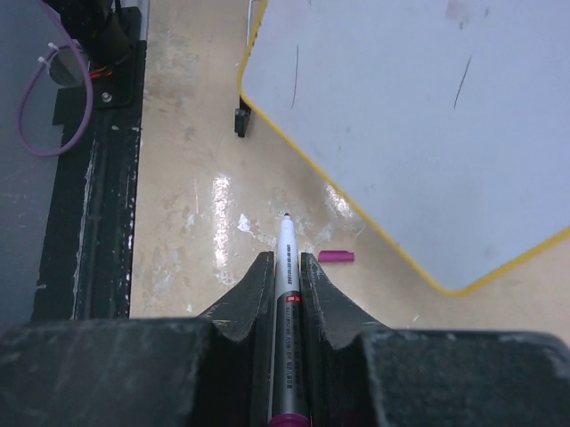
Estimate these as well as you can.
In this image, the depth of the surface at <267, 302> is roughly 0.094 m.
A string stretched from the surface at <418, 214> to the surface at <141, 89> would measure 0.444 m.
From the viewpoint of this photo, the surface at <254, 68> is 0.328 m away.
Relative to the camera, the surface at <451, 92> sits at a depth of 0.236 m.
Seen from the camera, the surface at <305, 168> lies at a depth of 0.459 m.
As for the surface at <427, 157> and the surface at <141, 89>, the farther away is the surface at <141, 89>.
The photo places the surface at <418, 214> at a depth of 0.281 m.
